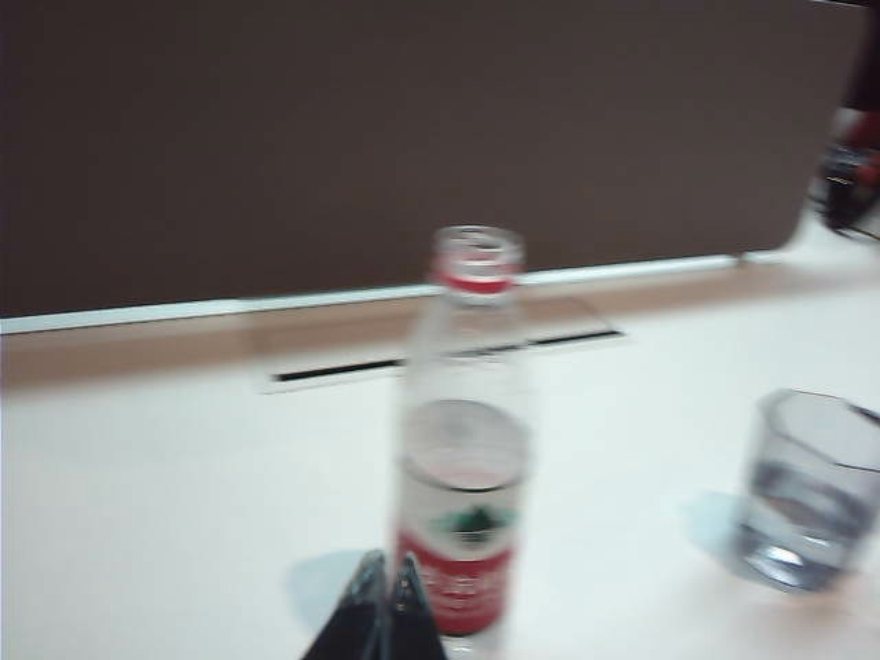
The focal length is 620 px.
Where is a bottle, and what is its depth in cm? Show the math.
Pixel: (462, 461)
Endpoints: (402, 440), (529, 444)
Size in the image = √((529 - 402)² + (444 - 440)²) = 127 px
Actual size ≈ 5.3 cm
Depth = focal length · actual size / size in the image = 620 · 5.3 / 127 = 25.9 cm
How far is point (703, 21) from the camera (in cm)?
66.2
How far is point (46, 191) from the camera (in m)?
0.519
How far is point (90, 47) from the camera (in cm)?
47.6
